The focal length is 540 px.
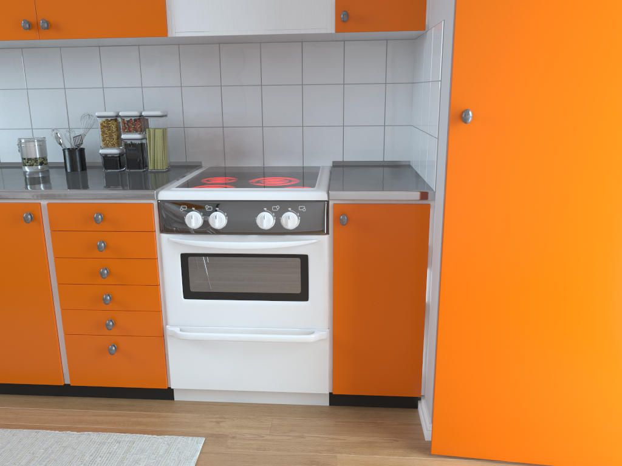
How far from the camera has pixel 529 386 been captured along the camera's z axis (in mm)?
1689

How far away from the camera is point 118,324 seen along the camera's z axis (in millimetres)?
2067

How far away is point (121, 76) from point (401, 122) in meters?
1.31

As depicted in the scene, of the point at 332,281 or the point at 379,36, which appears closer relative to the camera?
the point at 332,281

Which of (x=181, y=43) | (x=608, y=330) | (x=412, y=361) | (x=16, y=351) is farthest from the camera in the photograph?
(x=181, y=43)

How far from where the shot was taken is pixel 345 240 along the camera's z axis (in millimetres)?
1910

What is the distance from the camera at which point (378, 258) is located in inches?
75.4

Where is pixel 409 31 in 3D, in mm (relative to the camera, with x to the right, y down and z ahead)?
(437, -744, 2049)

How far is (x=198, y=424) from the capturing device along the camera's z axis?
2.01 metres

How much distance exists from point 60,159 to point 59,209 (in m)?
0.76

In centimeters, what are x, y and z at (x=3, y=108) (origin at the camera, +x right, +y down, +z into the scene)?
(-140, -57, 258)

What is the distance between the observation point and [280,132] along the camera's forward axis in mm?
2500

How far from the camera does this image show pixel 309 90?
2442 millimetres

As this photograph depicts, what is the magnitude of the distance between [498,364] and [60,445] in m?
1.51

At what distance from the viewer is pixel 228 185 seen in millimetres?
2010

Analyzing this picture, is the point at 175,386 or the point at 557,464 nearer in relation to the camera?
the point at 557,464

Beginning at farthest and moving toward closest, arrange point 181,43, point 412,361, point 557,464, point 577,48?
point 181,43, point 412,361, point 557,464, point 577,48

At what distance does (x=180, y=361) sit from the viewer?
6.84 feet

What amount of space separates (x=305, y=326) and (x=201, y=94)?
1191 mm

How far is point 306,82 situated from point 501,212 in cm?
119

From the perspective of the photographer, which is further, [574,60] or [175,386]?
[175,386]

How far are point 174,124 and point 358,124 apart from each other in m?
0.86

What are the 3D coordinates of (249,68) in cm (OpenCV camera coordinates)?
(-20, -72, 244)
